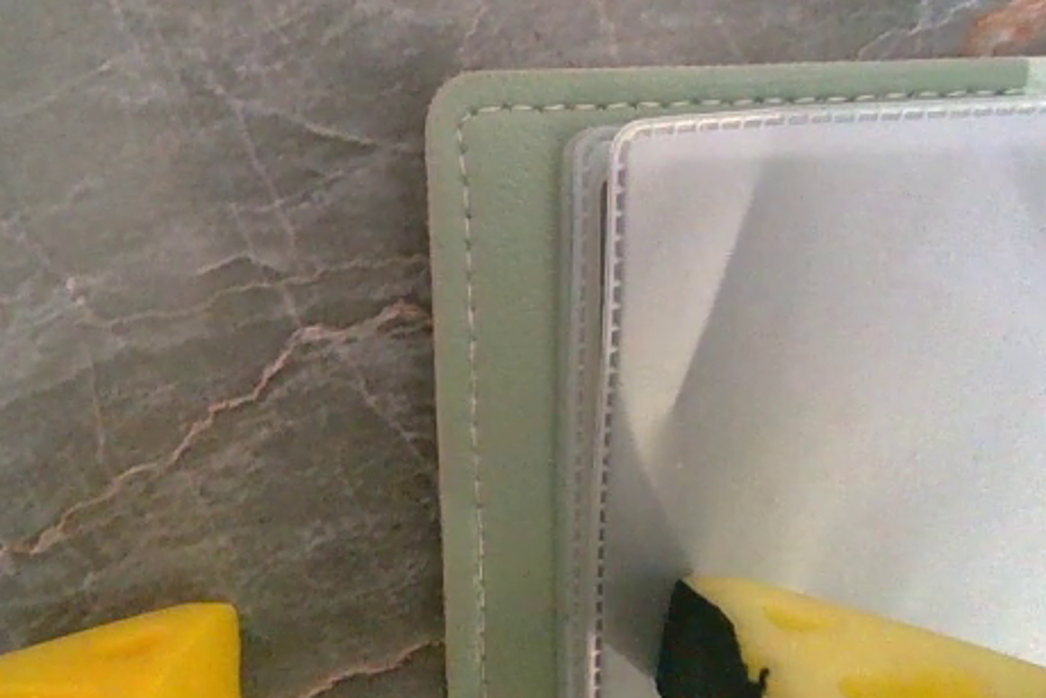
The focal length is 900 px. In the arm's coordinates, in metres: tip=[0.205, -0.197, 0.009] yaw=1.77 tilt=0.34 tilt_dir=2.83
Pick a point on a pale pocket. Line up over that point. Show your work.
Pale pocket: at (867, 358)
Spot straight below the gripper: (454, 609)
Offset right in the picture ~ 0.043 m
Offset up in the picture ~ 0.026 m
Picture right, in the arm's axes = (cos(yaw), sin(yaw)) = (cos(1.77), sin(1.77)) = (-0.198, 0.980)
Picture up, in the arm's axes = (-sin(yaw), cos(yaw)) = (-0.980, -0.198)
Move = offset right * picture right + offset up * picture up = 0.043 * (-0.198, 0.980) + 0.026 * (-0.980, -0.198) = (-0.034, 0.037) m
Goal = tip + move = (0.205, -0.197) + (-0.034, 0.037) = (0.171, -0.160) m
Distance to move = sqrt((-0.034)**2 + 0.037**2) = 0.050 m
Lined up to begin with (within 0.02 m)? 0.050 >= 0.02, so no
